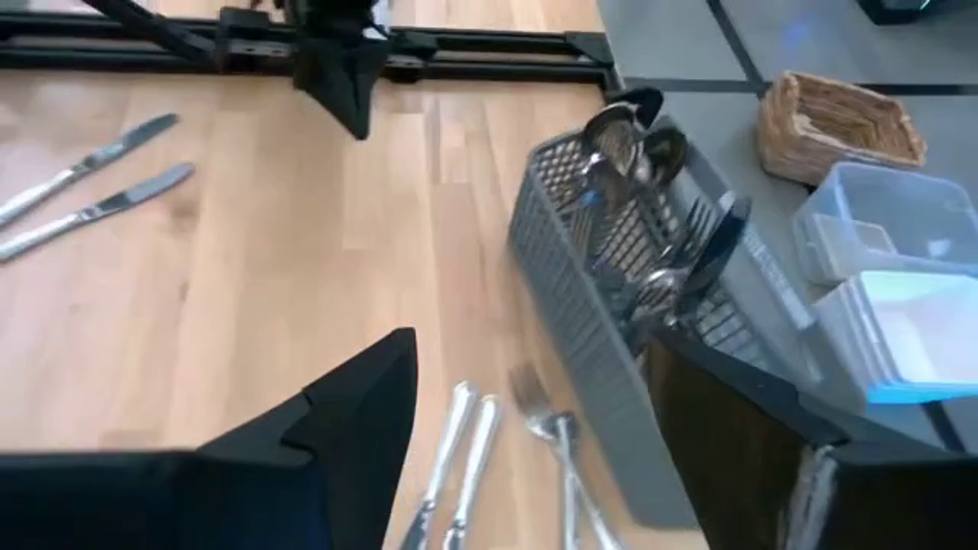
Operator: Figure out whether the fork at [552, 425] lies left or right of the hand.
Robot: Right
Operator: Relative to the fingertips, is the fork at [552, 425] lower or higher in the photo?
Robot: Lower
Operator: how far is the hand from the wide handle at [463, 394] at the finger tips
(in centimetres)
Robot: 35.8 centimetres
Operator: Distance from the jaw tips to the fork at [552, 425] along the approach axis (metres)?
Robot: 0.281 metres
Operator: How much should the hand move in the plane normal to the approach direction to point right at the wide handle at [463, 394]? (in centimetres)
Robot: Left by 3.5 centimetres; down by 20.8 centimetres
